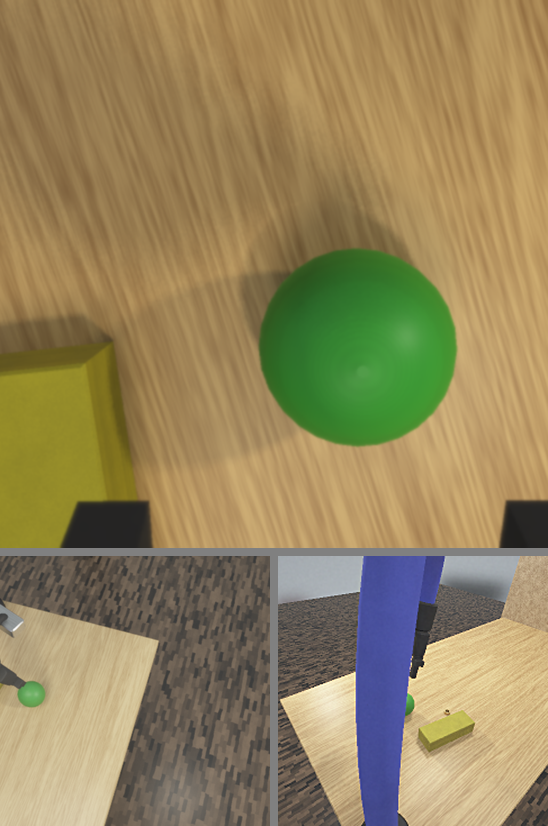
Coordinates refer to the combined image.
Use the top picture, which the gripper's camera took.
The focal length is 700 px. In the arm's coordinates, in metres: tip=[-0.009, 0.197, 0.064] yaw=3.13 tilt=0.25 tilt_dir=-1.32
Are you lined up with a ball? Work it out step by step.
Ball: at (357, 347)
Spot straight below the gripper: (321, 381)
Offset right in the picture ≈ 0.011 m
Offset up in the picture ≈ 0.011 m
Picture right, in the arm's axes = (cos(yaw), sin(yaw)) = (cos(3.13), sin(3.13)) = (-1.000, 0.012)
Picture up, in the arm's axes = (-sin(yaw), cos(yaw)) = (-0.012, -1.000)
Move = offset right × picture right + offset up × picture up = 0.011 × (-1.000, 0.012) + 0.011 × (-0.012, -1.000) = (-0.011, -0.011) m
Target = tip + move = (-0.009, 0.197) + (-0.011, -0.011) = (-0.020, 0.186) m
Length of the move = √((-0.011)² + (-0.011)²) = 0.016 m
Lined up (within 0.02 m)? 0.016 < 0.02, so yes
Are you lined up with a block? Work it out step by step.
Block: at (40, 441)
Spot straight below the gripper: (321, 381)
Offset right in the picture ≈ -0.099 m
Offset up in the picture ≈ -0.031 m
Picture right, in the arm's axes = (cos(yaw), sin(yaw)) = (cos(3.13), sin(3.13)) = (-1.000, 0.012)
Picture up, in the arm's axes = (-sin(yaw), cos(yaw)) = (-0.012, -1.000)
Move = offset right × picture right + offset up × picture up = -0.099 × (-1.000, 0.012) + (-0.031) × (-0.012, -1.000) = (0.099, 0.030) m
Target = tip + move = (-0.009, 0.197) + (0.099, 0.030) = (0.090, 0.227) m
Length of the move = √(0.099² + 0.030²) = 0.103 m
Lined up (within 0.02 m)? 0.103 ≥ 0.02, so no
